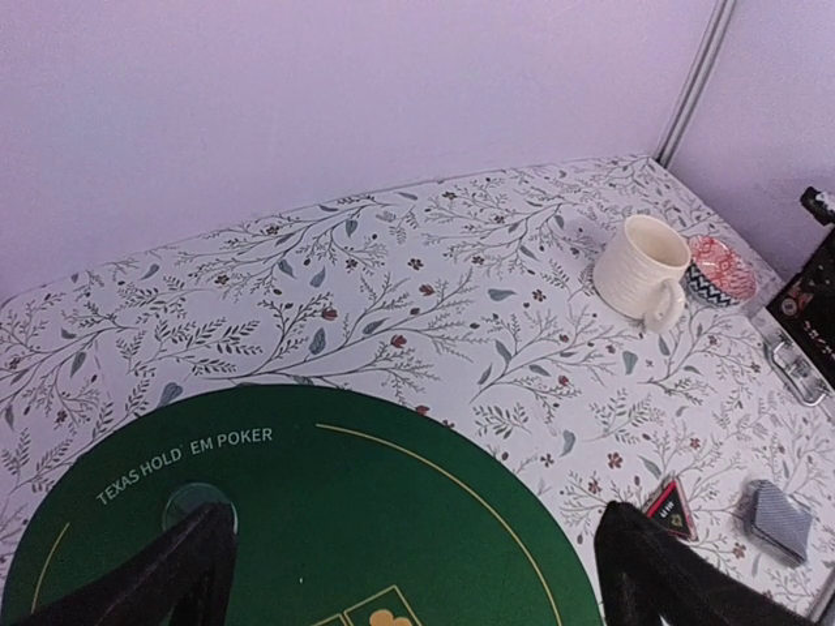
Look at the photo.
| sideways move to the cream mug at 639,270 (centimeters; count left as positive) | -23.9 |
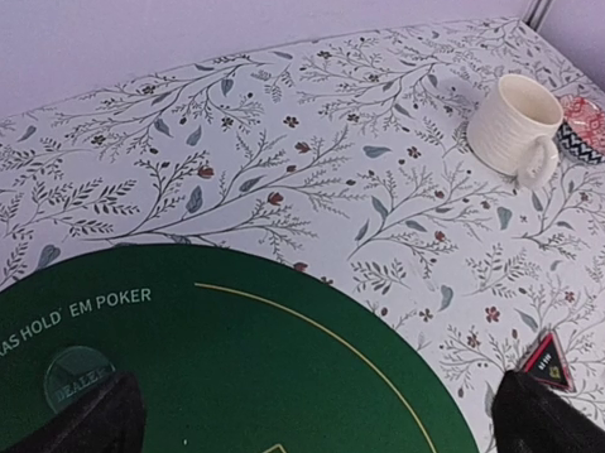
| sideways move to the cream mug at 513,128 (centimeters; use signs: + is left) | -21.1 |
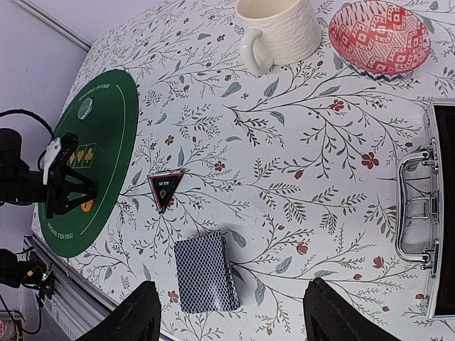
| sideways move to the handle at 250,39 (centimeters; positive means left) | -2.4 |
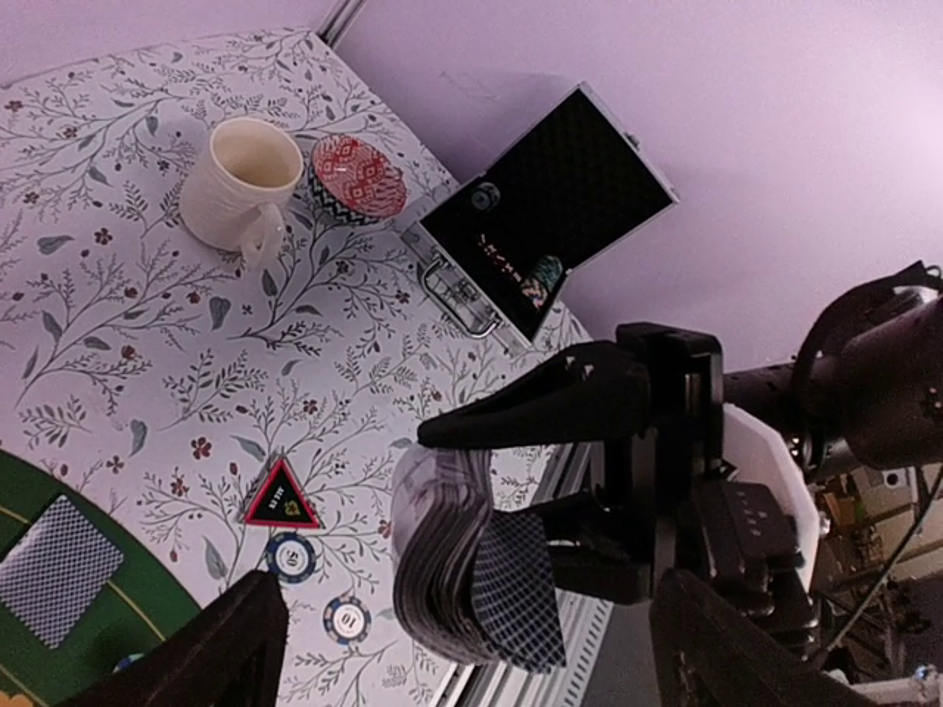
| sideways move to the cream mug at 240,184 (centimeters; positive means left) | +18.2 |
